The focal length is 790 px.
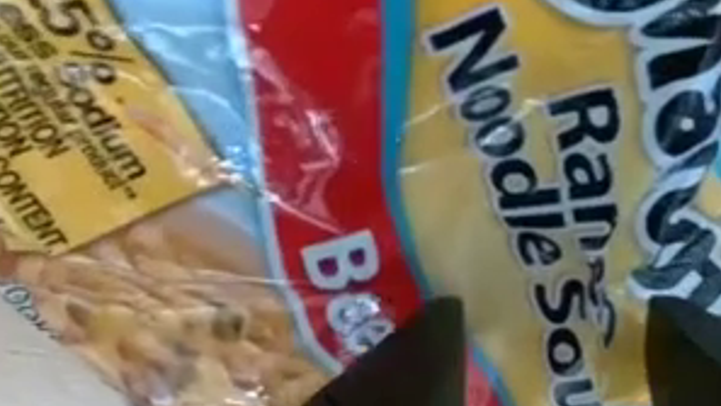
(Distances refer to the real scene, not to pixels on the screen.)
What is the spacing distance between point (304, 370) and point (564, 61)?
55 millimetres

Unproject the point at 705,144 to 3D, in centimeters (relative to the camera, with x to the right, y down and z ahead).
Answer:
(4.4, -0.7, 9.4)

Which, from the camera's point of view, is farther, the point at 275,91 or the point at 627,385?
the point at 627,385

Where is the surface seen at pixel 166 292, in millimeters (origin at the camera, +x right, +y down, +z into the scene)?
(-24, 11, 105)

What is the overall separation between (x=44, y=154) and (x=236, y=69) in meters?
0.03

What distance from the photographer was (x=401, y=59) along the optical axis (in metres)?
0.09

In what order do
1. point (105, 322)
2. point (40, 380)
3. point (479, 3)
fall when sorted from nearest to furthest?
point (479, 3)
point (105, 322)
point (40, 380)

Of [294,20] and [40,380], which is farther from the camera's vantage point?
[40,380]

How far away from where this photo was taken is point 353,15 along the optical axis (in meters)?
0.09

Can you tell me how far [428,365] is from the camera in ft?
0.26

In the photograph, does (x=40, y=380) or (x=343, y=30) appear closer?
(x=343, y=30)

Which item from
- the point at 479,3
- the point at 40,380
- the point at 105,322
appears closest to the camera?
the point at 479,3

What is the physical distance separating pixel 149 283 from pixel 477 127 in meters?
0.05

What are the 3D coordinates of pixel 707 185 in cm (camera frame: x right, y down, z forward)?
(4.6, -0.2, 9.8)

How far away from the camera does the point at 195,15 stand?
0.283 feet

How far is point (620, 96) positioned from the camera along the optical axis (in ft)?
0.29

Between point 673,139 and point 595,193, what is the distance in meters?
0.01

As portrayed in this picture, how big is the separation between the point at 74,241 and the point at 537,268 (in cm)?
5.8

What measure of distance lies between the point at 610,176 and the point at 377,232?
3.0cm

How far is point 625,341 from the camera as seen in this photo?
0.11 meters

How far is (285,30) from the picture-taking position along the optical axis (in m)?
0.09

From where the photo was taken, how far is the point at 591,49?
8.7 cm

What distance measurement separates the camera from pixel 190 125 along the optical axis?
0.09 metres
